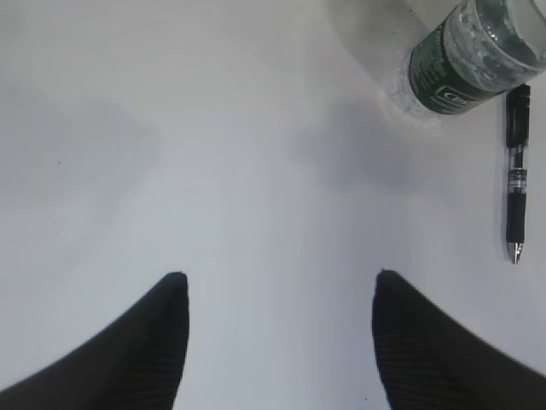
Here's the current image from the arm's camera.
Operator: Imagine walking toward the camera from a point far beyond both objects along its line of sight. Which would you reach second, the pen at <518, 98> or the bottle at <486, 49>? Format: JSON
Robot: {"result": "the bottle"}
Operator: Suppose a lens blur is added that grows stronger with distance from the camera. Which of the pen at <518, 98> or the bottle at <486, 49> would be more blurred? Format: JSON
Robot: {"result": "the pen"}
